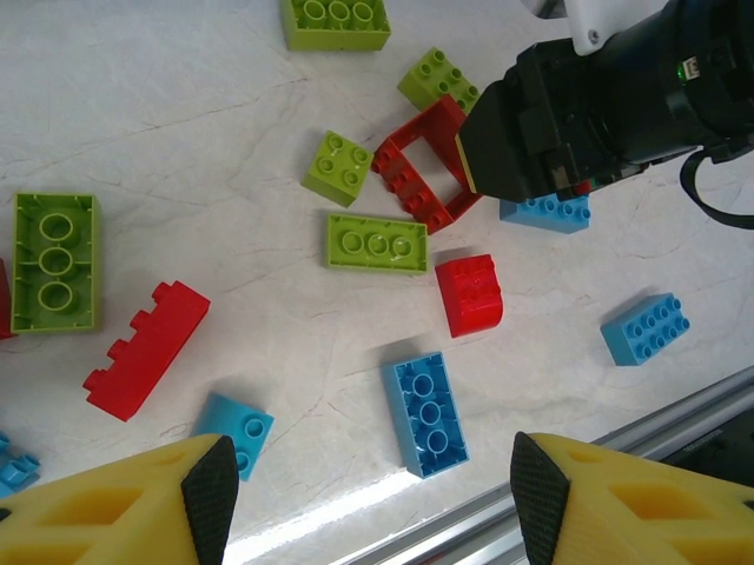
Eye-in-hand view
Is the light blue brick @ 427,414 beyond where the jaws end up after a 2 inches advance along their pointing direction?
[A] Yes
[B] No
A
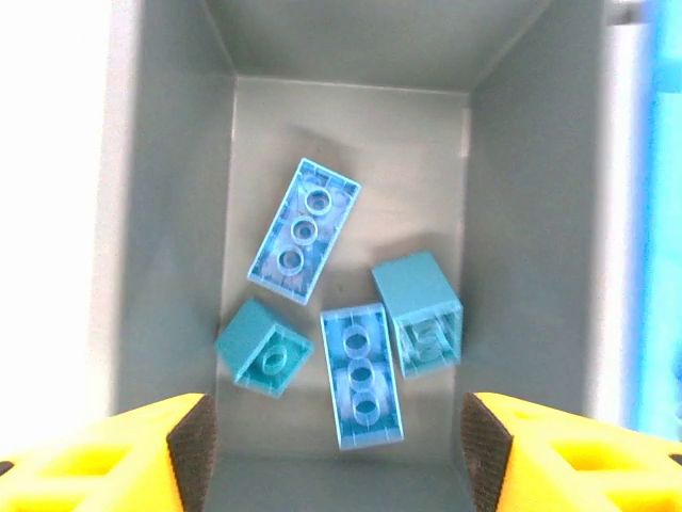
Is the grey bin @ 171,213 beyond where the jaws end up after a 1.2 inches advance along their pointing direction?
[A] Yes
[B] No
A
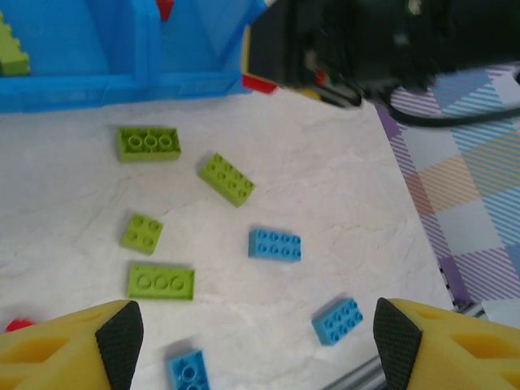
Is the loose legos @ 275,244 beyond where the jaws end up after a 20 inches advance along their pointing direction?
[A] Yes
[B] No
B
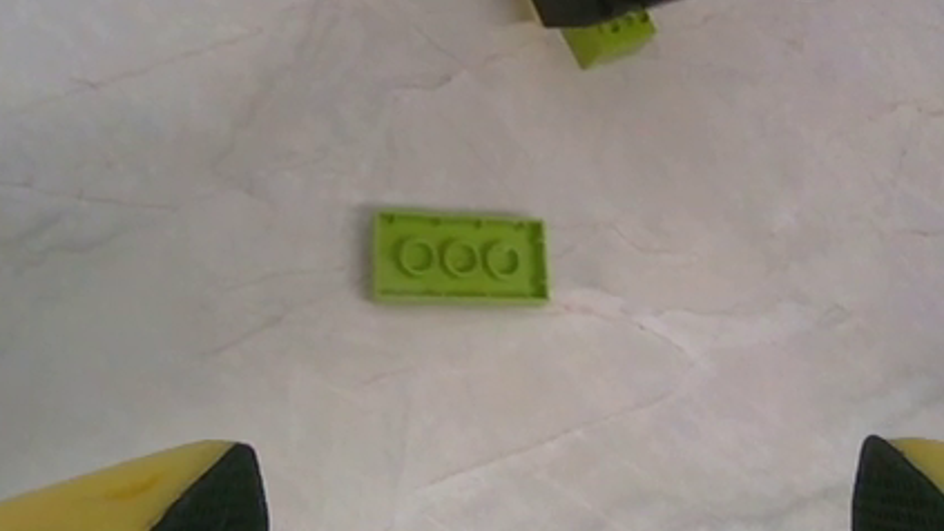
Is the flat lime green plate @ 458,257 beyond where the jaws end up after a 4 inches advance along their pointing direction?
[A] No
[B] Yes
B
